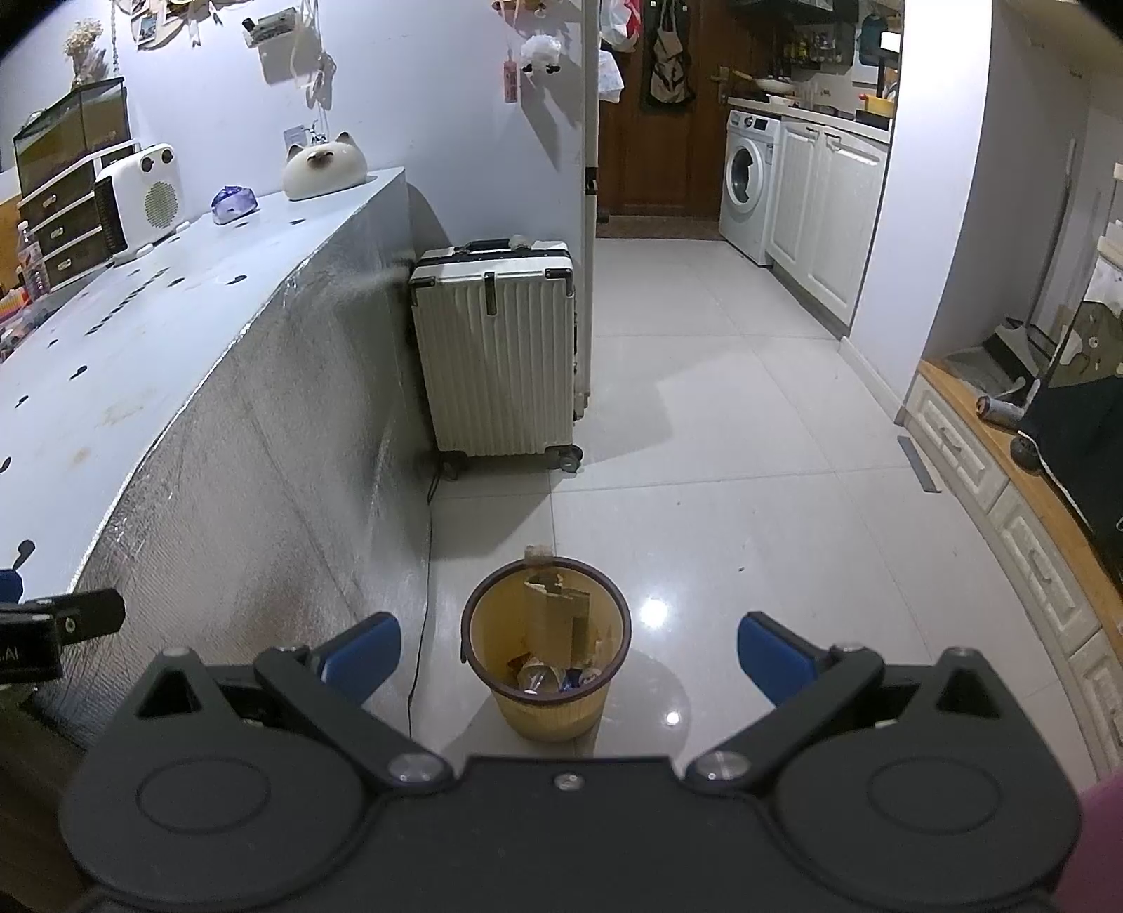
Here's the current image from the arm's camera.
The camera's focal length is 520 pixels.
### The white suitcase located at (499, 352): how wide?
(a) 23.2 centimeters
(b) 35.2 centimeters
(c) 15.2 centimeters
(b) 35.2 centimeters

### Hey, which is nearer the camera, the white suitcase located at (499, 352) or the yellow waste bin located at (555, 706)?
(a) the yellow waste bin
(b) the white suitcase
(a) the yellow waste bin

